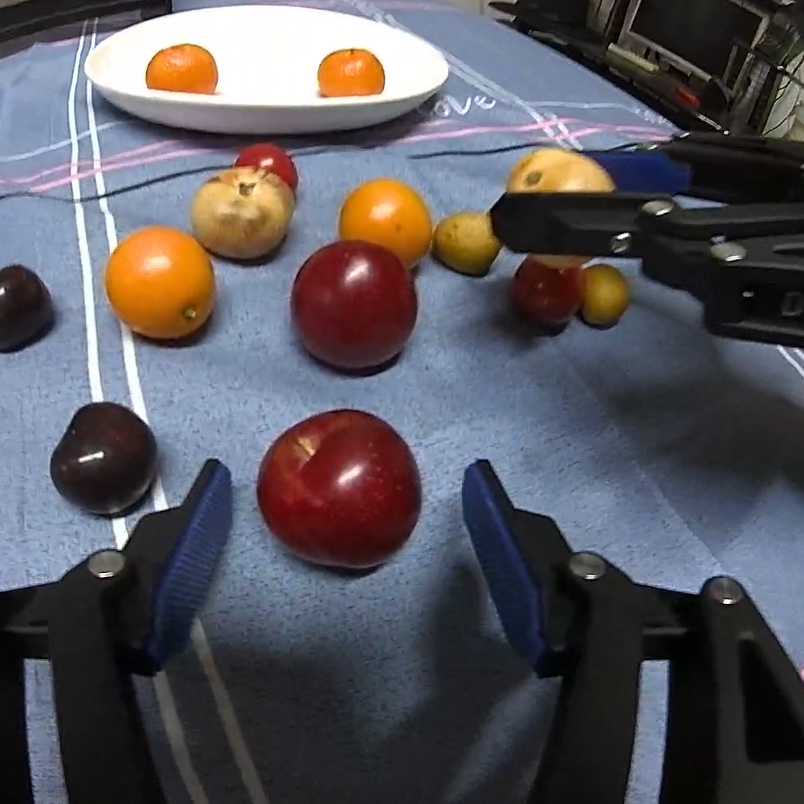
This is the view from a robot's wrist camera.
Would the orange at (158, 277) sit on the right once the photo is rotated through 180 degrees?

yes

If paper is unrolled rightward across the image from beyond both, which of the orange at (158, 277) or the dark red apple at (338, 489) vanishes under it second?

the dark red apple

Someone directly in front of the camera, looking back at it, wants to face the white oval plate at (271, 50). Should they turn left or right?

right

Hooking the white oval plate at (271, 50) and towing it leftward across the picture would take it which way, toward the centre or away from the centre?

away from the centre

